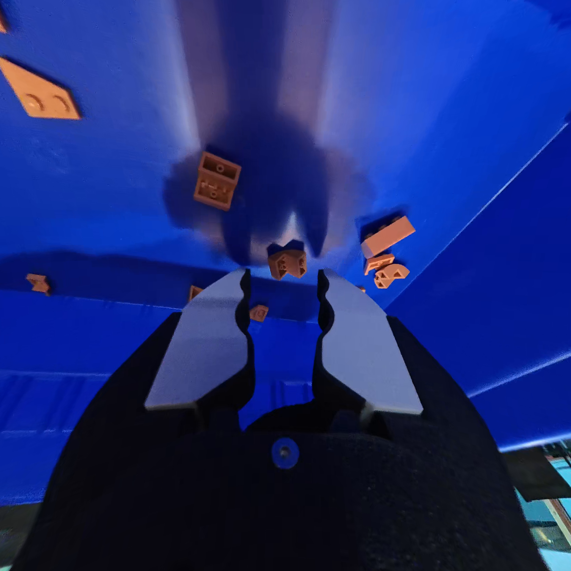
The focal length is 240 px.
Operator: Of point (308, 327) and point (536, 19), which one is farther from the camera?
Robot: point (308, 327)
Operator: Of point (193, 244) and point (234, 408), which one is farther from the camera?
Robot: point (193, 244)
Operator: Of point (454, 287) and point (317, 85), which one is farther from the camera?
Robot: point (454, 287)
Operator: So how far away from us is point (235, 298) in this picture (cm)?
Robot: 10.1 cm
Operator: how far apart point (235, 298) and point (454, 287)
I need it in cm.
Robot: 13.0 cm
